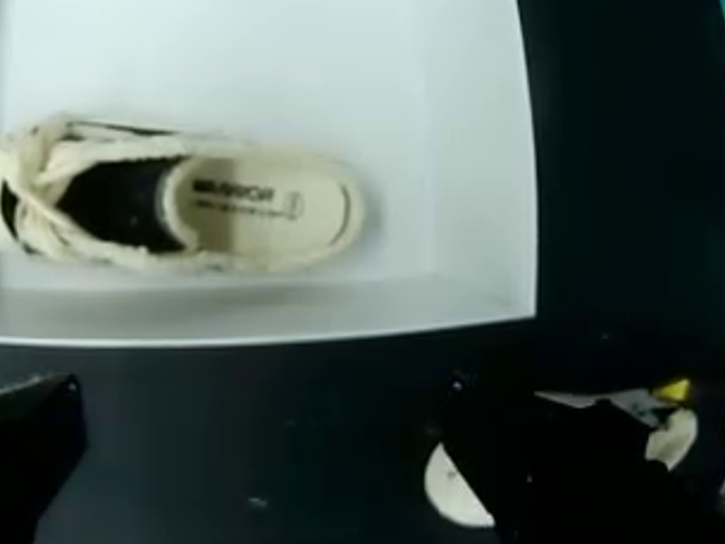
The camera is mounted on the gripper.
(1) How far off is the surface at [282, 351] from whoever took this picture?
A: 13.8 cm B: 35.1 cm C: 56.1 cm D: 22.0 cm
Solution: B
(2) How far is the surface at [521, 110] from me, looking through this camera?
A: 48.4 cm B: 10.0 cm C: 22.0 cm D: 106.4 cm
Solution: C
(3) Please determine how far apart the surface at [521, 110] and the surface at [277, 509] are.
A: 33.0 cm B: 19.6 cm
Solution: A
